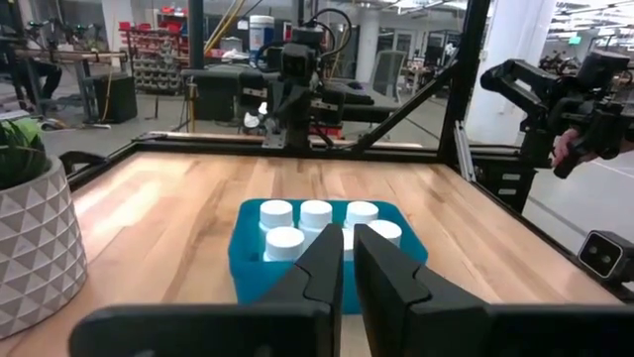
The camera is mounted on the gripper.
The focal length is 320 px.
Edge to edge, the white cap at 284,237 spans 0.034 m.
